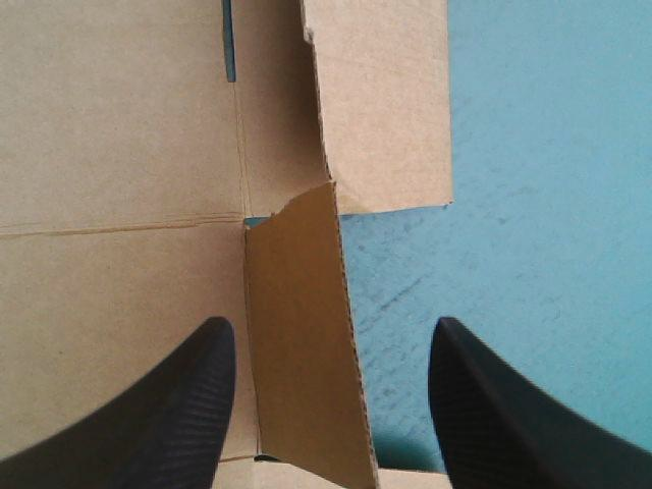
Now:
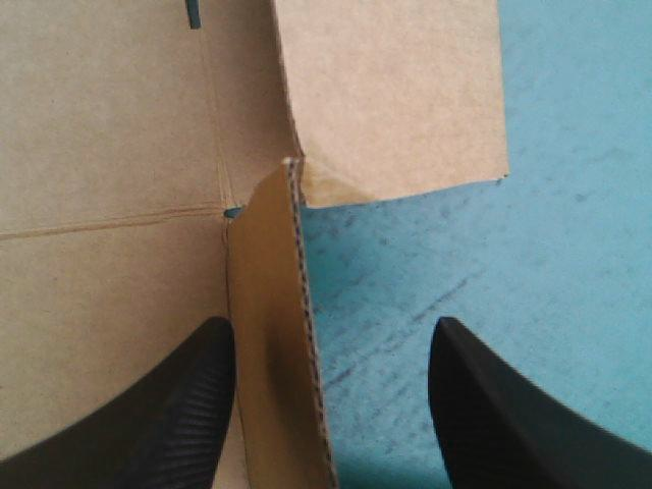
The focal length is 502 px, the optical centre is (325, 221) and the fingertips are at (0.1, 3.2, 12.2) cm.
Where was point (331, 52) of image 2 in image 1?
[348, 112]
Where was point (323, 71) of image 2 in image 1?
[343, 125]
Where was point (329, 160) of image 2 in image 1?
[345, 183]
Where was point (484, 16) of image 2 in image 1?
[440, 89]
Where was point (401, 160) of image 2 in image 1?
[387, 186]
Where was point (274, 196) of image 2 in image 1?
[315, 206]
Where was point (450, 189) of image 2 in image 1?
[412, 210]
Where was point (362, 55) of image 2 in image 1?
[365, 115]
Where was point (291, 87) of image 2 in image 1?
[325, 134]
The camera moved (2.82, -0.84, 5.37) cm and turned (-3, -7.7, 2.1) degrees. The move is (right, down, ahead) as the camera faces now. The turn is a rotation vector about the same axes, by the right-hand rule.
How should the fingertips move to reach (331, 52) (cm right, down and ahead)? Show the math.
In image 1: (348, 112)
Lens distortion: small
With the camera's turn undone = (348, 112) rotated by (3, 7.7, -2.1) degrees = (413, 80)
Parallax in x = 413 - 331 = 82 px
Pixels from centre = 413 - 325 = 88 px
Depth = (focal length * move right - pixels from centre * move ahead) / parallax = (502 * 2.82 - 88 * 5.37) / 82 = (1415.64 - 472.56) / 82 = 943.08 / 82 = 11.5 cm
Right of the camera = (x - centre x) * depth / focal length = (331 - 325) * 11.5 / 502 = 0.1 cm
Down from the camera = (y - centre y) * depth / focal length = (52 - 221) * 11.5 / 502 = -3.9 cm
Offset = (right, down, depth) - fingertips = (0.1, -3.9, 11.5) - (0.1, 3.2, 12.2) = (0.0, -7.1, -0.7) cm
Between the fingers? no
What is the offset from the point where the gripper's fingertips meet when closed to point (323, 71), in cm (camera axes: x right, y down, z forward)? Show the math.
In image 1: (343, 125)
Lens distortion: small
With the camera's turn undone = (343, 125) rotated by (3, 7.7, -2.1) degrees = (408, 94)
Parallax in x = 408 - 323 = 85 px
Pixels from centre = 408 - 325 = 83 px
Depth = (focal length * move right - pixels from centre * move ahead) / parallax = (502 * 2.82 - 83 * 5.37) / 85 = (1415.64 - 445.71) / 85 = 969.93 / 85 = 11.4 cm
Right of the camera = (x - centre x) * depth / focal length = (323 - 325) * 11.4 / 502 = 0.0 cm
Down from the camera = (y - centre y) * depth / focal length = (71 - 221) * 11.4 / 502 = -3.4 cm
Offset = (right, down, depth) - fingertips = (0.0, -3.4, 11.4) - (0.1, 3.2, 12.2) = (-0.1, -6.6, -0.8) cm
Between the fingers? no
